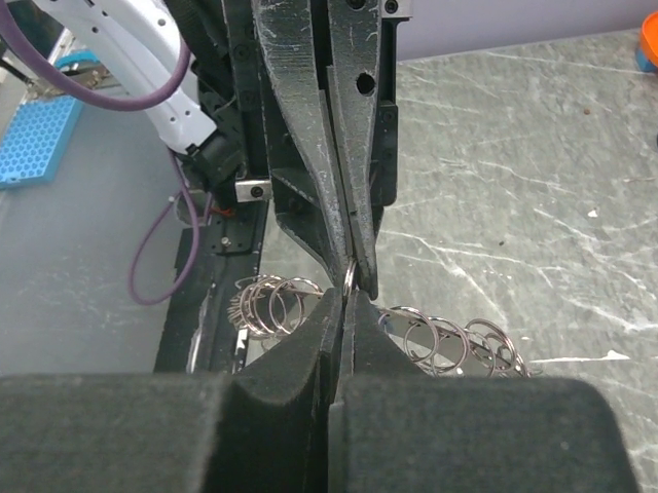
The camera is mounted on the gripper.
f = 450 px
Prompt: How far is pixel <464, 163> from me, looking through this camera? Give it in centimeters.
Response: 61.4 centimeters from the camera.

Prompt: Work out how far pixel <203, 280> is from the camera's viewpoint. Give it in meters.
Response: 0.626 meters from the camera.

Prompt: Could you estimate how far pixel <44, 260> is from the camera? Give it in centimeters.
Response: Maybe 72.1 centimeters.

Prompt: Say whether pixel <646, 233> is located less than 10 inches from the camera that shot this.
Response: no

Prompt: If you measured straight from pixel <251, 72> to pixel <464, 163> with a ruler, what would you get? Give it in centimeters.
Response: That's roughly 48.2 centimeters.

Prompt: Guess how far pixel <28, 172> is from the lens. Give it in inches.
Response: That's 31.8 inches.

